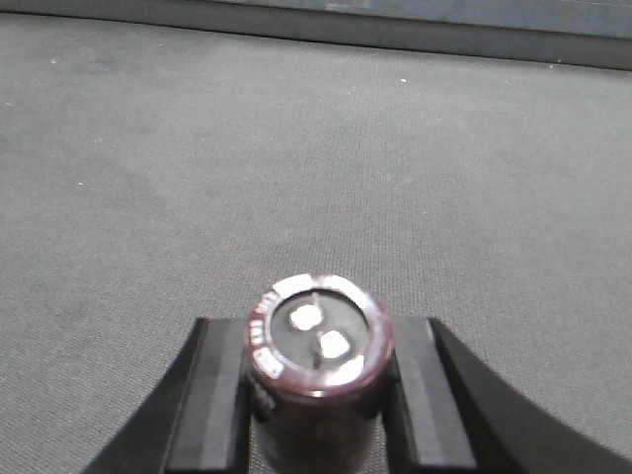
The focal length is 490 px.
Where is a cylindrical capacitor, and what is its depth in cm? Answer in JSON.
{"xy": [319, 336], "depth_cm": 9.7}
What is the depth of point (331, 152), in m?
0.453
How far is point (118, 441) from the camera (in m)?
0.074
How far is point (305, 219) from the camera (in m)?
0.366
